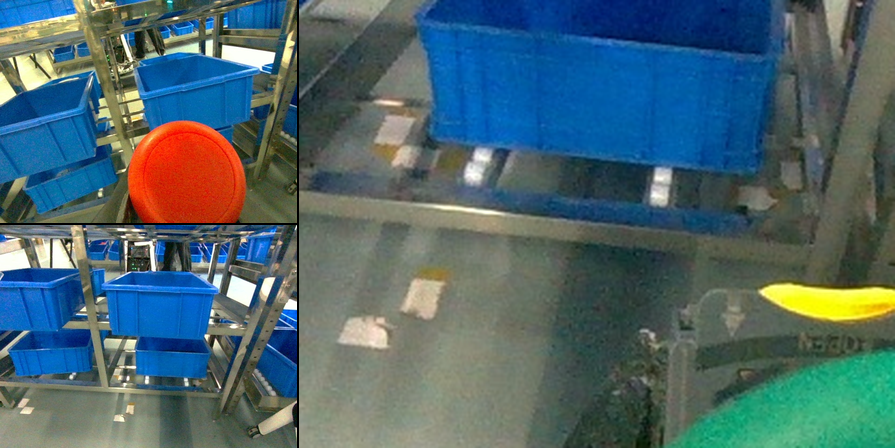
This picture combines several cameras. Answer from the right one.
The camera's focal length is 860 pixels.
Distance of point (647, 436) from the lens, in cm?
It's 9 cm away.

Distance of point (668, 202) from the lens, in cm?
It's 103 cm away.

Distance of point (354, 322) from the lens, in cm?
It's 124 cm away.

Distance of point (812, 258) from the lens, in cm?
It's 98 cm away.

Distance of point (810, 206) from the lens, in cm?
It's 132 cm away.

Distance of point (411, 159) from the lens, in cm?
It's 143 cm away.

